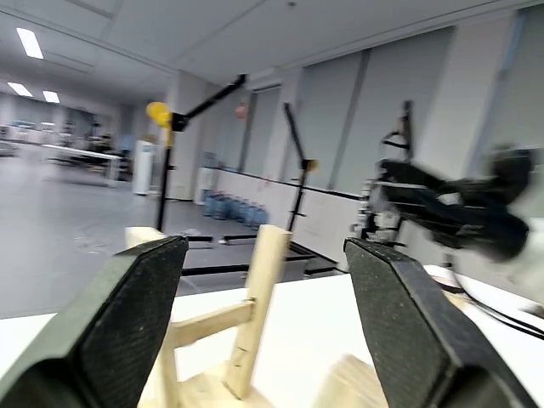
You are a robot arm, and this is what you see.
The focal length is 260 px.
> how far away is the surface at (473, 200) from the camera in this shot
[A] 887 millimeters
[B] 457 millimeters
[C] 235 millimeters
[C]
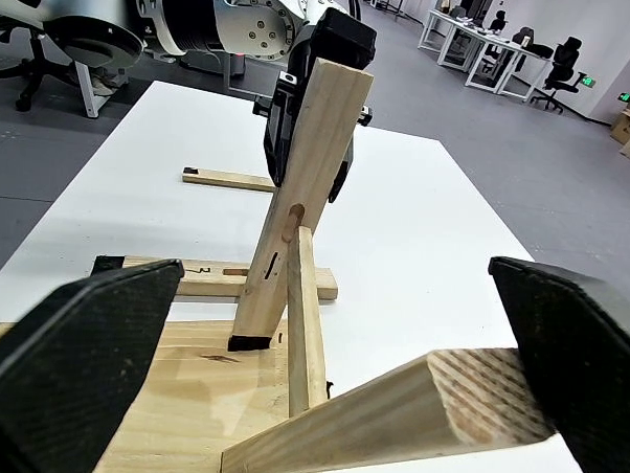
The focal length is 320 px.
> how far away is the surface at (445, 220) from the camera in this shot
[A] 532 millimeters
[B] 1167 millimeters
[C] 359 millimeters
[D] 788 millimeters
[A]
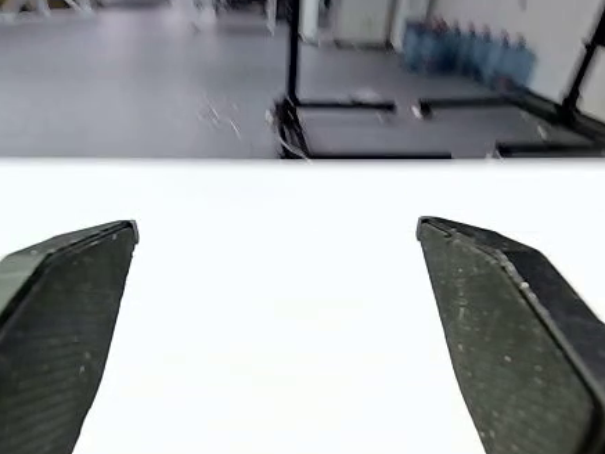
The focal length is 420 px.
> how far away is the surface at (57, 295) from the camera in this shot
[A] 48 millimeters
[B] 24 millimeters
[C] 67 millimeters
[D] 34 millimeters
[C]
